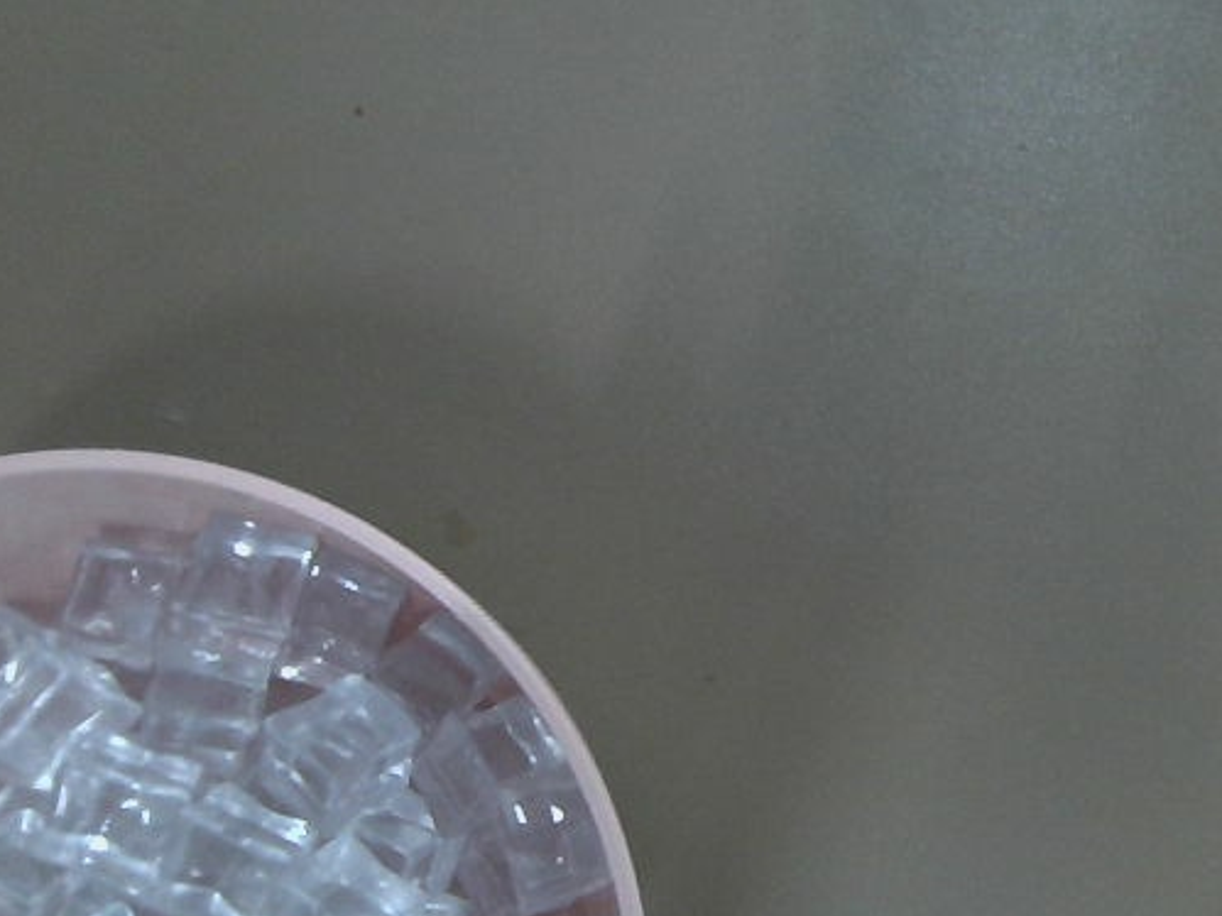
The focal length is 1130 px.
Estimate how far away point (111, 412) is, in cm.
29.9
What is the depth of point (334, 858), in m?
0.234
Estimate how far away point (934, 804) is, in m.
0.292
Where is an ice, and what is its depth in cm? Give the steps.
Location: (348, 603)
Opposite edges: (296, 607), (380, 643)
Size in pixels = sqrt((380 - 296)**2 + (643 - 607)**2) = 91 px
Real size ~ 1.9 cm
Distance from the camera = focal length * real size / size in pixels = 1130 * 1.9 / 91 = 23.6 cm
